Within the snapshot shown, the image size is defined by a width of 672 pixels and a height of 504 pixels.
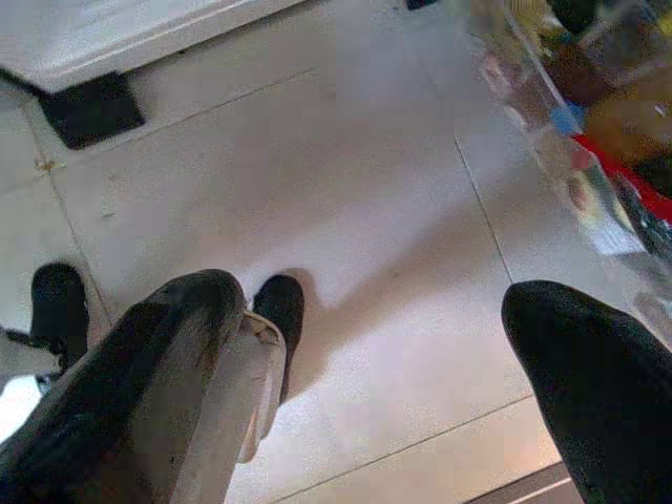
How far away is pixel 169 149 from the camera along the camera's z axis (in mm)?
624

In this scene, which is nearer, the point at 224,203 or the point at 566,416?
the point at 566,416

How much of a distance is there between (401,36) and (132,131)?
1.363ft

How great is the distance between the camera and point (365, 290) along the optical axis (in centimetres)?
62.5

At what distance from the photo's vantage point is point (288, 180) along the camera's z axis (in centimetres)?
61.7

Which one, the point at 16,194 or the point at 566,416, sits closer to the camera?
the point at 566,416

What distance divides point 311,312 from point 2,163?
0.505 m

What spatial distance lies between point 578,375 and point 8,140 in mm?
775

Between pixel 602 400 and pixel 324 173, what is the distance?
56.7 centimetres

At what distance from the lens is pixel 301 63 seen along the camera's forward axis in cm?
61.3

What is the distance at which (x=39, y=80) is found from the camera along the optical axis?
1.739 feet

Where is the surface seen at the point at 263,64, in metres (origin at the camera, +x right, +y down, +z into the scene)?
(-0.104, -0.262, 0.611)

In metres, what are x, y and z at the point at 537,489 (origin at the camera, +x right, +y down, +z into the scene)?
(0.299, 0.361, 0.618)

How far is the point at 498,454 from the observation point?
0.620 meters

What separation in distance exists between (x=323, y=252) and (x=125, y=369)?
57.4 centimetres

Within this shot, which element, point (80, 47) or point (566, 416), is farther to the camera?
point (80, 47)

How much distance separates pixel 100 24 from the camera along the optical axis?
48.5 cm

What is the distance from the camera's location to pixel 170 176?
2.049 feet

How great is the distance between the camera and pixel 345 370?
63.8 cm

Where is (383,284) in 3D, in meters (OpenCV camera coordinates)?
(0.072, 0.057, 0.623)

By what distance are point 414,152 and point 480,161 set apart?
98 mm
